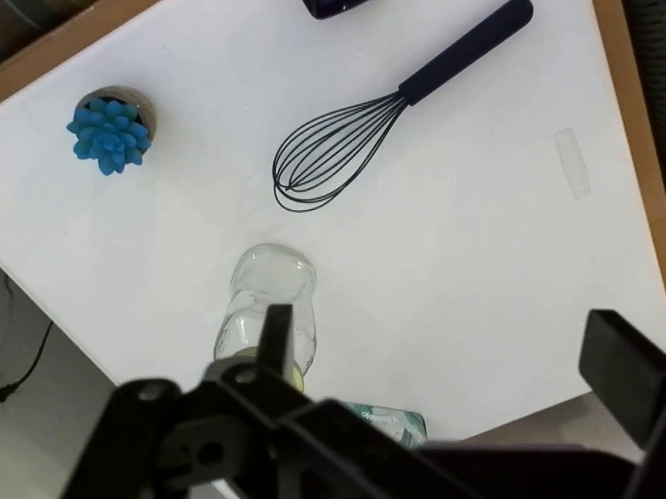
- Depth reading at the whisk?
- 50.8 cm
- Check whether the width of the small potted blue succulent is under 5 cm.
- No
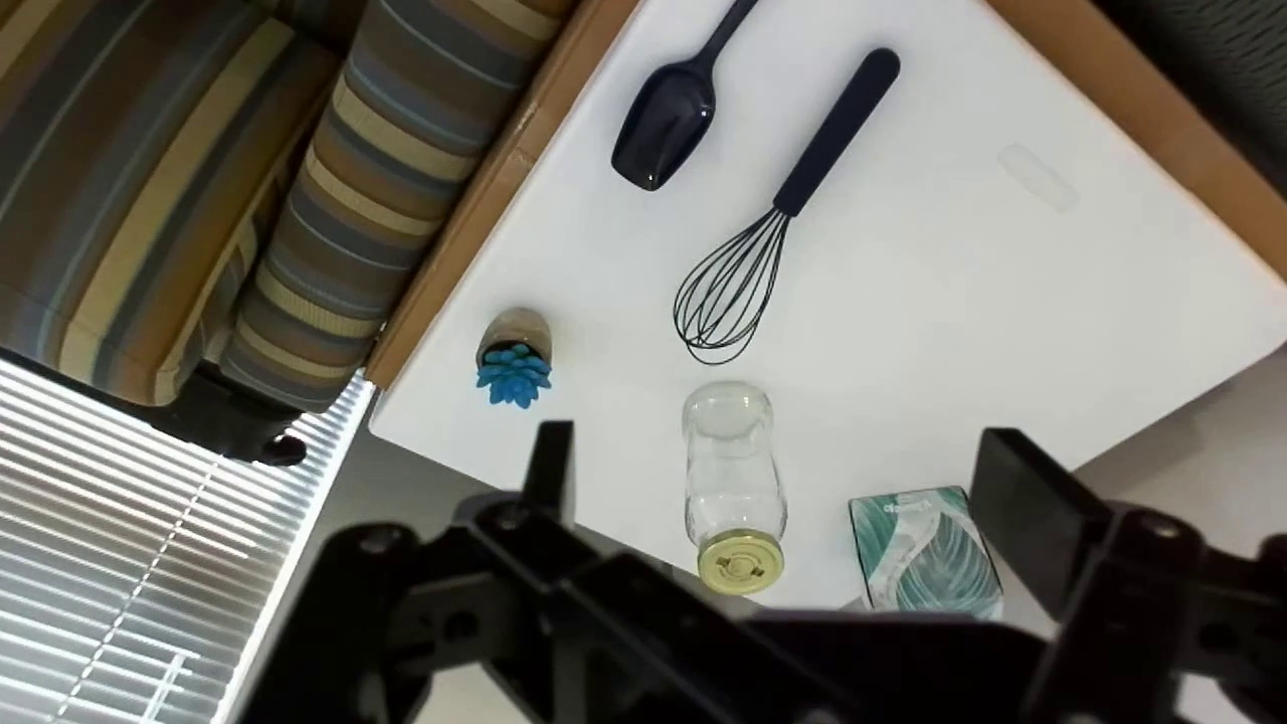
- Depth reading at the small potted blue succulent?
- 58.2 cm
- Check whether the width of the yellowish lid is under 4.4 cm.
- No
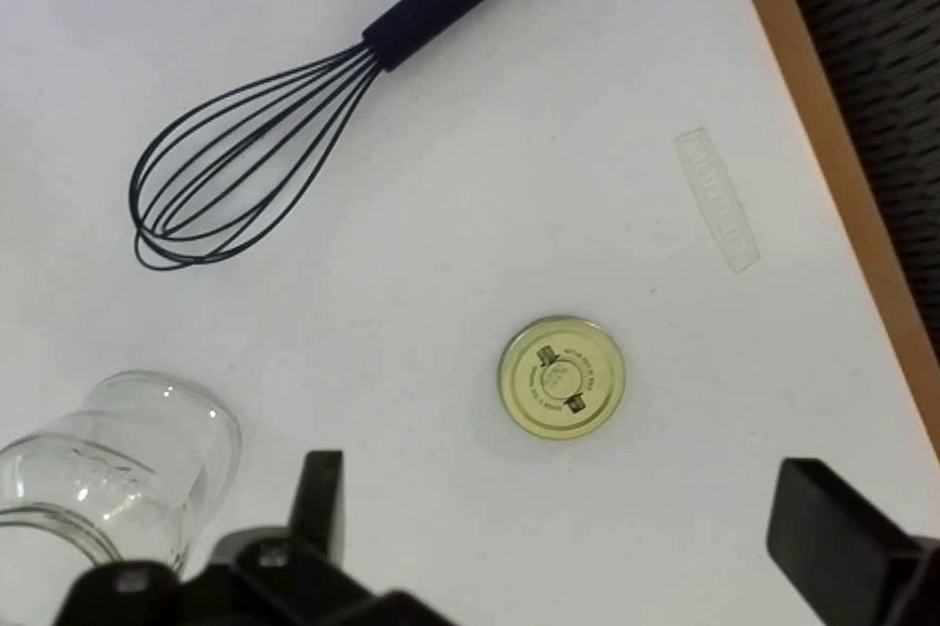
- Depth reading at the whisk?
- 39.4 cm
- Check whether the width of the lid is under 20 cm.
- Yes
